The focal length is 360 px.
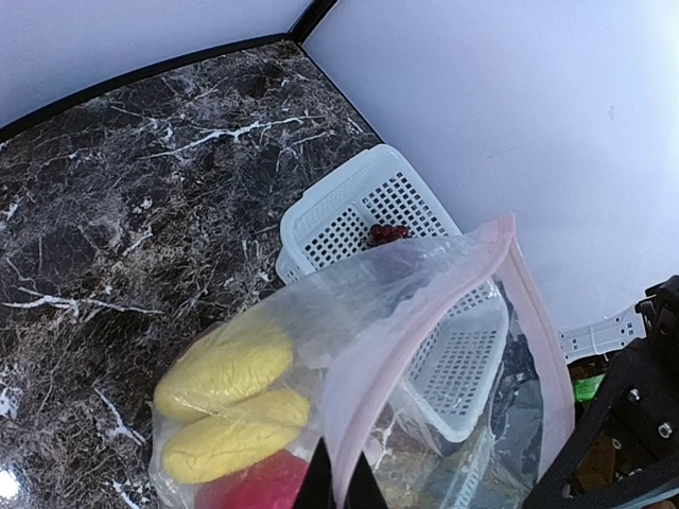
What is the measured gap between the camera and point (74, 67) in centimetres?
33.1

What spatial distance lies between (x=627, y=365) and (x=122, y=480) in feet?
1.285

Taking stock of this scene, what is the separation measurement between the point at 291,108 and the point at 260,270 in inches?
11.62

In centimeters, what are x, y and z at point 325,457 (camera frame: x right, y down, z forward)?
(-0.1, 5.1, 8.2)

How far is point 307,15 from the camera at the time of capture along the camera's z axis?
0.644m

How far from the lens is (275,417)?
224mm

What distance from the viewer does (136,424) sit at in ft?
0.955

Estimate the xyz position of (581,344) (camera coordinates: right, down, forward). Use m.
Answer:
(0.373, 0.130, 0.440)

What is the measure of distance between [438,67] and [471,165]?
0.673 feet

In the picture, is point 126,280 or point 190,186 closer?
point 126,280

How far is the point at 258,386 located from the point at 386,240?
1.137 feet

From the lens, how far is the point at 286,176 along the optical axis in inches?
20.07

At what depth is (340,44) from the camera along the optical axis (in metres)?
0.670

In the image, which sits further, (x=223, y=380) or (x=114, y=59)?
(x=114, y=59)

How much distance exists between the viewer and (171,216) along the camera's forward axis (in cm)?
38.9

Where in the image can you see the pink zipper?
(429,320)

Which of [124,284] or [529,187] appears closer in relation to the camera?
[124,284]

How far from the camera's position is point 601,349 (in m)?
0.404
